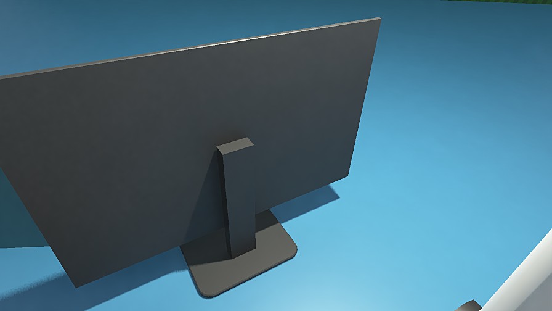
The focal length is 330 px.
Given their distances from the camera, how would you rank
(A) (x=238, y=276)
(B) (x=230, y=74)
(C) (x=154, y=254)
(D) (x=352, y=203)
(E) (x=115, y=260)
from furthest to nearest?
(D) (x=352, y=203) → (A) (x=238, y=276) → (C) (x=154, y=254) → (E) (x=115, y=260) → (B) (x=230, y=74)

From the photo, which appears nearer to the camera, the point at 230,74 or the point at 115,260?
the point at 230,74

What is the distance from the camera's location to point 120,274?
65.0cm

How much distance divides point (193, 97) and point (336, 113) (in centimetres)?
29.1

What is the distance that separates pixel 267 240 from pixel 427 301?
333mm

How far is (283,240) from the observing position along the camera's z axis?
715 mm

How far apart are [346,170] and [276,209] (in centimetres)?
19.4

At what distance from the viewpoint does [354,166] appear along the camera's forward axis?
94.1 cm

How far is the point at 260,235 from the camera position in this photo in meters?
0.725

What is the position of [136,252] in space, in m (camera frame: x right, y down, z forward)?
(-0.240, 0.167, 0.564)

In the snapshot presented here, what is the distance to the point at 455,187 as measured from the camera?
0.884 meters

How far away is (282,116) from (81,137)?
0.994 feet

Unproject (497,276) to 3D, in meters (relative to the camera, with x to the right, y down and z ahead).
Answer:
(0.454, 0.247, 0.672)

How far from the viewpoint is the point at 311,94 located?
1.884 ft

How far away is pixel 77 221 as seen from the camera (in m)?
0.473

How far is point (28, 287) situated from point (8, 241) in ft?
0.411

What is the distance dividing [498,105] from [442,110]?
243 millimetres

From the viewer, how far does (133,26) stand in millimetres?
1927

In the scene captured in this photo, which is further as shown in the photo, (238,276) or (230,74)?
(238,276)

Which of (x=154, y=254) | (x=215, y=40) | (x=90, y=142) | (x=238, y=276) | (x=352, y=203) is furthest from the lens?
(x=215, y=40)

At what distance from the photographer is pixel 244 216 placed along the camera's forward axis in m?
0.619

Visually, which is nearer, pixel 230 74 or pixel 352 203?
pixel 230 74

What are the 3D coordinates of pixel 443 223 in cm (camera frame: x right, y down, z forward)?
(39.8, 16.2, 78.0)
